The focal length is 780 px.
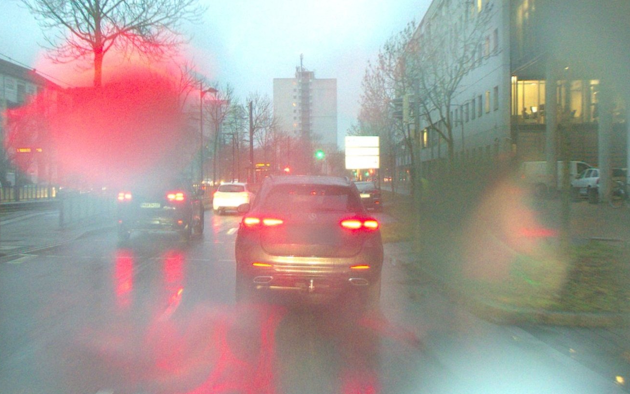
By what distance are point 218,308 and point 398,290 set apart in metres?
2.05

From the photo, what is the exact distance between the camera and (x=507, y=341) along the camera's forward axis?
7.87 meters

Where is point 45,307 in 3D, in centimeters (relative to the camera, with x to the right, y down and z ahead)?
(-331, 128, 959)

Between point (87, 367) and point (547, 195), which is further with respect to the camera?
point (547, 195)

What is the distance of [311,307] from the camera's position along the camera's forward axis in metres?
8.87

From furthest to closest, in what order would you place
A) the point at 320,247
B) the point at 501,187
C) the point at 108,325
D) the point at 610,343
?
1. the point at 501,187
2. the point at 320,247
3. the point at 108,325
4. the point at 610,343

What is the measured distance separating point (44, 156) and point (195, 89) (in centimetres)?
1284

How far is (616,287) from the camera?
988 centimetres

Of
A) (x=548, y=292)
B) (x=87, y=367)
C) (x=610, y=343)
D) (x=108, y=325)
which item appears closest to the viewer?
(x=87, y=367)

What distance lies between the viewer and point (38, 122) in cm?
5169

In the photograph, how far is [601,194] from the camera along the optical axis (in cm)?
3293

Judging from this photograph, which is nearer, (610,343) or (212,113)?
(610,343)

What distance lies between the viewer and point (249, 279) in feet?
29.1

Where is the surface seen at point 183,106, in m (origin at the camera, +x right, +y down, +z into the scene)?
(-6.74, -4.40, 39.98)

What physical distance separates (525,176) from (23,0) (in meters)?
29.5

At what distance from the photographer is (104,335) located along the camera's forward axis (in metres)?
7.87

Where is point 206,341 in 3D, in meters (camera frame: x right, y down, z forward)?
(-1.21, 1.54, 8.74)

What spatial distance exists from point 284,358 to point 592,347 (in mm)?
3289

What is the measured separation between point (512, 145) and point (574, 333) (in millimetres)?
41774

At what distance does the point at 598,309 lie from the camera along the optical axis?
884 cm

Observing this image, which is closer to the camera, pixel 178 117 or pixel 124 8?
pixel 124 8

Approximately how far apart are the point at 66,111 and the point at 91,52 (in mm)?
30167

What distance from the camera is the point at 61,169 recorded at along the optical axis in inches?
2186
